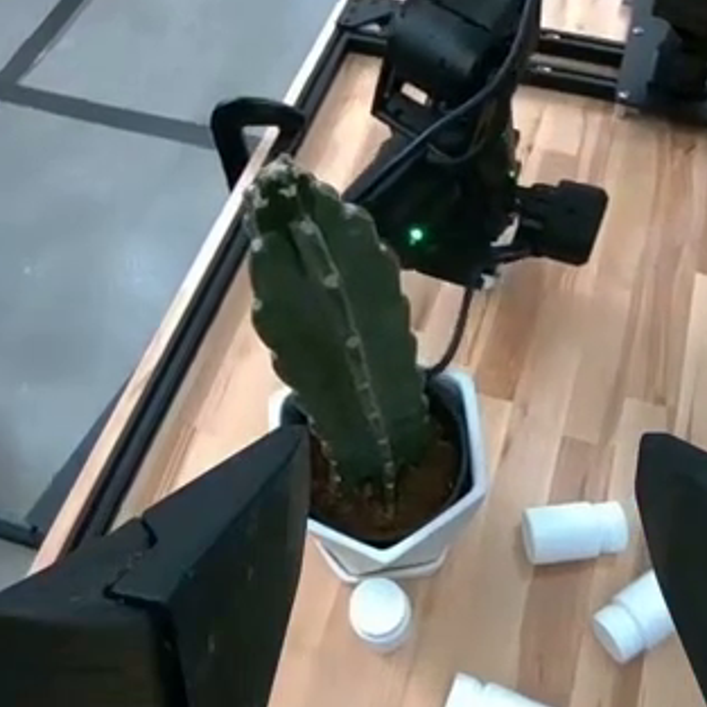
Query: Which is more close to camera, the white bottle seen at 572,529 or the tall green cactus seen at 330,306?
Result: tall green cactus
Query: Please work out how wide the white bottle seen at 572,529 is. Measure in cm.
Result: 3.8
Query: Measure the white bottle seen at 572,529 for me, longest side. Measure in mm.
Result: 74
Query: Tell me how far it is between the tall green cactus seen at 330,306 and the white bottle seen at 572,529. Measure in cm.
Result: 30.6
